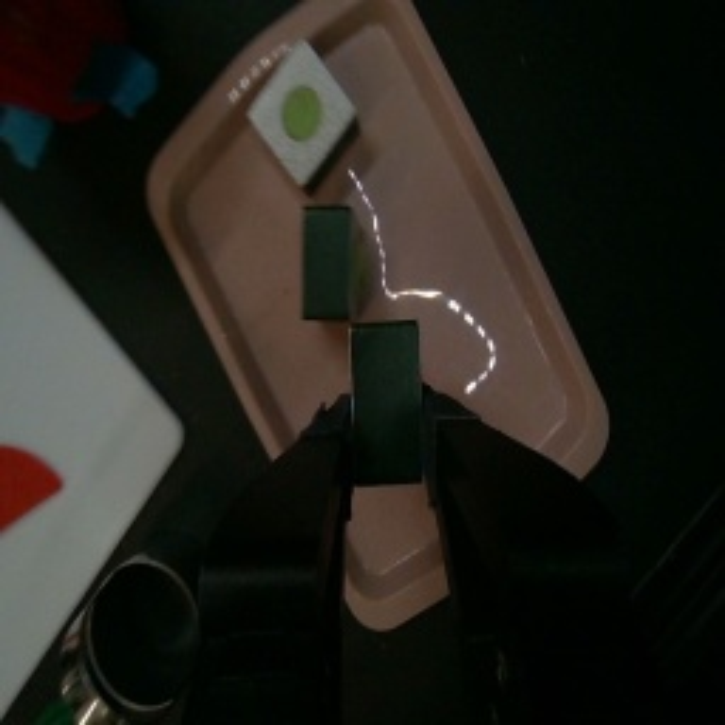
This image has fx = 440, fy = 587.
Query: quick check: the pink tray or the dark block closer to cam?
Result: the dark block
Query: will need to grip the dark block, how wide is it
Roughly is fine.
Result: ~2 centimeters
